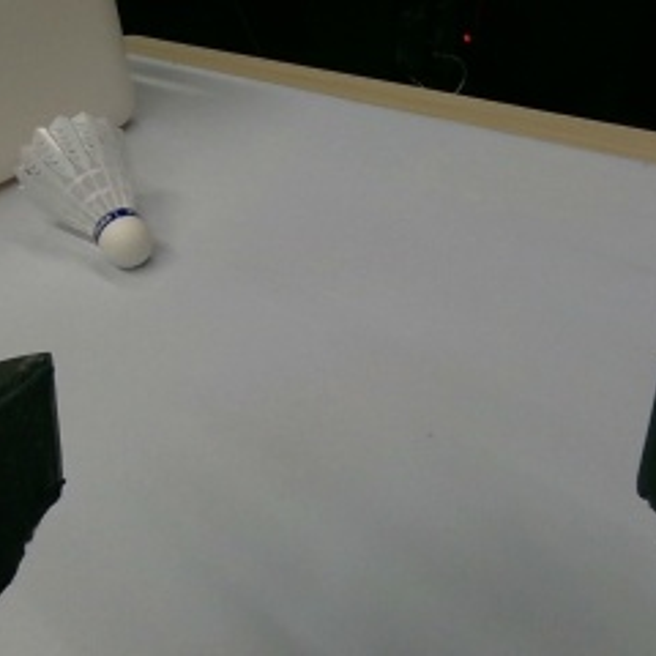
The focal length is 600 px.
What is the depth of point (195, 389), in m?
0.230
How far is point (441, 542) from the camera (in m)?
0.173
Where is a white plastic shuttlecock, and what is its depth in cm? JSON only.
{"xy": [69, 170], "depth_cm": 29.6}
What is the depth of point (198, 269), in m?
0.292
